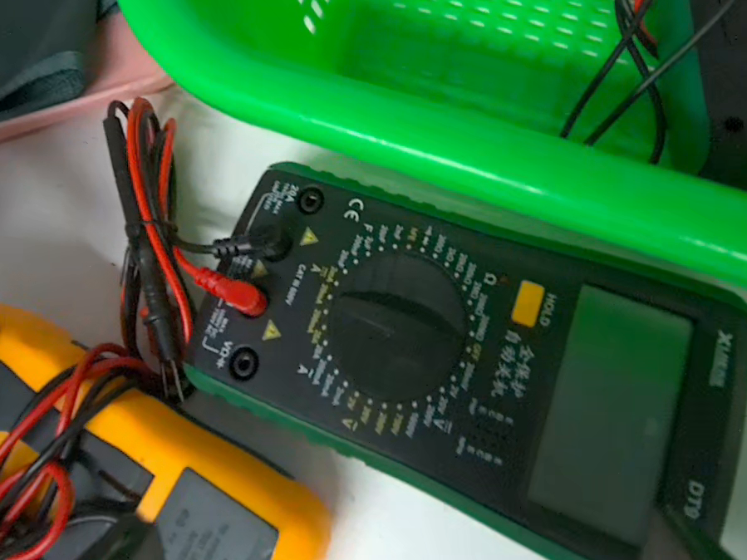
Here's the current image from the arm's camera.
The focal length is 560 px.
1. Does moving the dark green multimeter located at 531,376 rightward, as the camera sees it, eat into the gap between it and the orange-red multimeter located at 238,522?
No
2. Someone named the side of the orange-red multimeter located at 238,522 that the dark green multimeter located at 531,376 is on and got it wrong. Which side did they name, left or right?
Left
